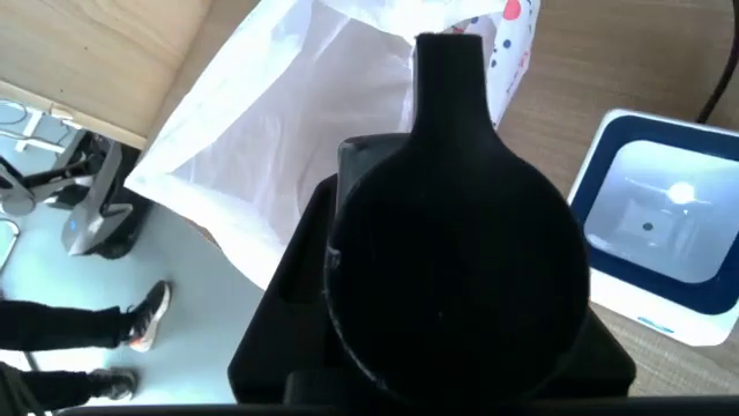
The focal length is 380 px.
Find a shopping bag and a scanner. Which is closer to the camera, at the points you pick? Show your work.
Shopping bag: pixel (288, 138), depth ≈ 39.4 cm
Scanner: pixel (659, 242), depth ≈ 20.0 cm
Comparison: 20.0 < 39.4
Closer to the camera: scanner
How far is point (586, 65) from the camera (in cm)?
30.2
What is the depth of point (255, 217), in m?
0.342
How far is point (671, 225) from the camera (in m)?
0.198
